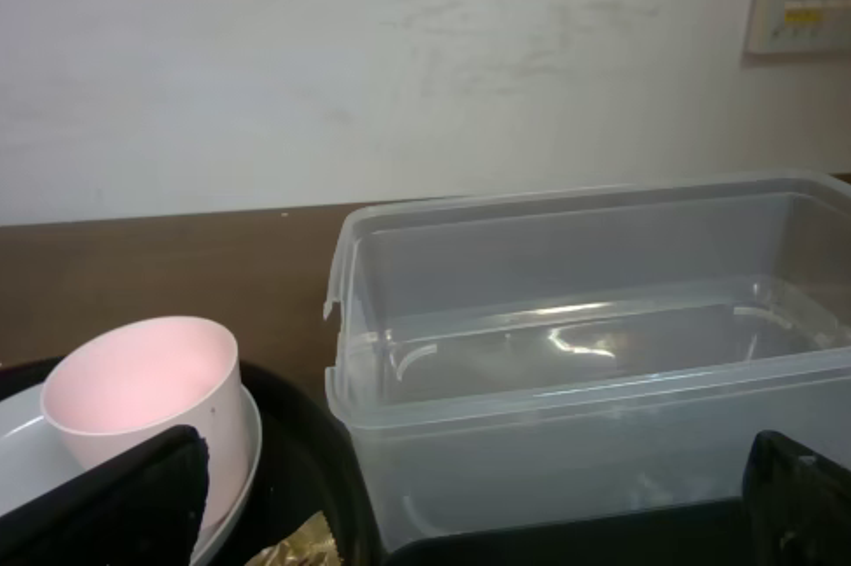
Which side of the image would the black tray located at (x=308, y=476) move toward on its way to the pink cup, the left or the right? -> left
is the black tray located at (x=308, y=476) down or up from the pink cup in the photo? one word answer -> down
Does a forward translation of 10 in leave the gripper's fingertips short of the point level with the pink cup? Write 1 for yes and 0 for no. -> 0
